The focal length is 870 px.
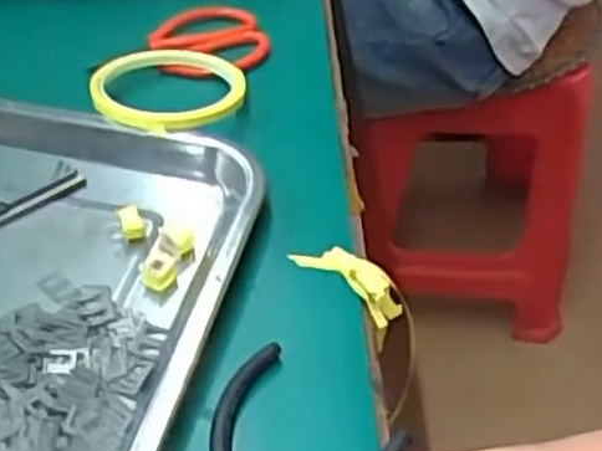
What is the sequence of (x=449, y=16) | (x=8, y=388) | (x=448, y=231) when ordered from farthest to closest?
(x=448, y=231)
(x=449, y=16)
(x=8, y=388)

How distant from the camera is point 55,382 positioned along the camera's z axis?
1.228ft

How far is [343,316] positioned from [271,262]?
4.5cm

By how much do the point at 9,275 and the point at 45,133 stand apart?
9.6cm

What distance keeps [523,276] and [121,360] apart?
3.046 feet

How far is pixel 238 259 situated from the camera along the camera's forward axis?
1.371ft

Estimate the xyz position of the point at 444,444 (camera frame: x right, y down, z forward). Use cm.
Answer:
(21.4, 33.1, 133.1)

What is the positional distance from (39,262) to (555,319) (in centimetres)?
99.9

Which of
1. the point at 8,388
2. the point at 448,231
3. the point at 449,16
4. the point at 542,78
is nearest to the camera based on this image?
the point at 8,388

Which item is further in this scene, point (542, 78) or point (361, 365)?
point (542, 78)

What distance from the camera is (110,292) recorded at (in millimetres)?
416

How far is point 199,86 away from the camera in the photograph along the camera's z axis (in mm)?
552

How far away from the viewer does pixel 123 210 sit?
442mm

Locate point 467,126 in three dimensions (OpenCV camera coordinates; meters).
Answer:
(0.198, -0.119, 1.087)

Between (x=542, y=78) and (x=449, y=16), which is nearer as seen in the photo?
(x=449, y=16)

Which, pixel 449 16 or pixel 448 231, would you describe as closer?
pixel 449 16

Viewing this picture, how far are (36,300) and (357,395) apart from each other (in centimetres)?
16.2

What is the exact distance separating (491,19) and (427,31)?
0.071m

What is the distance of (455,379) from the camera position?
51.68 inches

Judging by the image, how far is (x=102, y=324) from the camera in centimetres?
40.1

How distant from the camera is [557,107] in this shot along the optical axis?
1.071m

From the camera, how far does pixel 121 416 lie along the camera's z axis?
0.365 meters

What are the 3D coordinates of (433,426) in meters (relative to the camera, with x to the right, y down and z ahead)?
(0.196, 0.304, 1.324)
